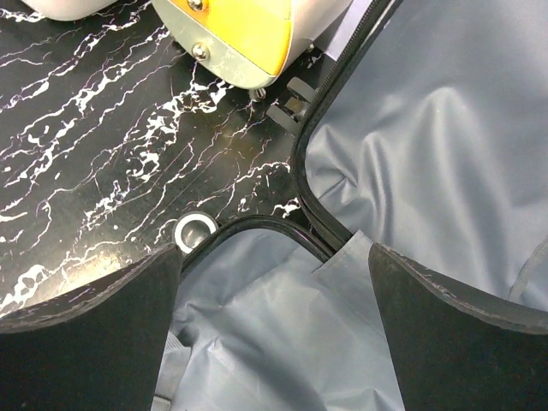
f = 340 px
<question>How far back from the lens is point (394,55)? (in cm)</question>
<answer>26.4 cm</answer>
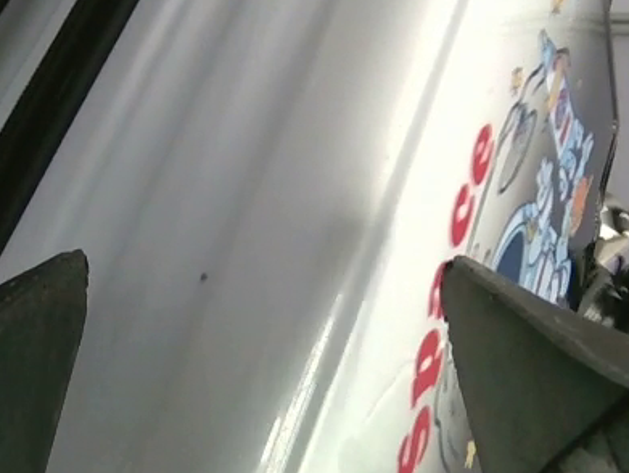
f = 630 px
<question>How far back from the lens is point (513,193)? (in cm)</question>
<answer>27.1 cm</answer>
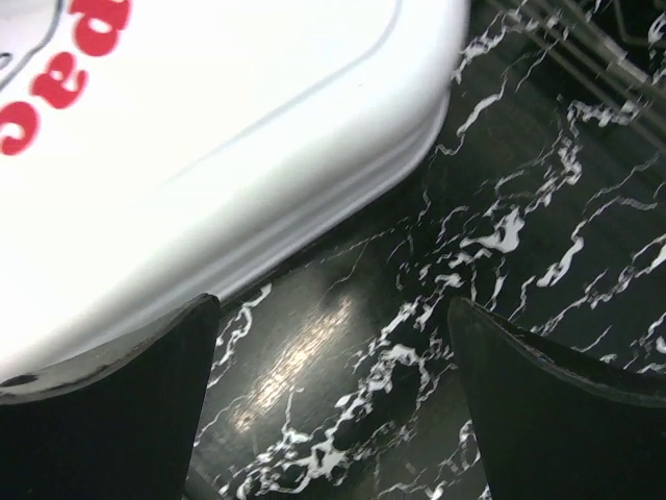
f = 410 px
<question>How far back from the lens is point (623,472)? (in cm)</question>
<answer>6.2 cm</answer>
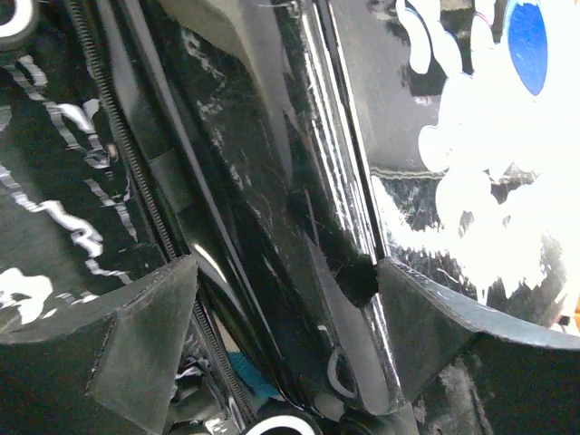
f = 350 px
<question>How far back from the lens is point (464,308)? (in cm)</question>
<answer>9.0 cm</answer>
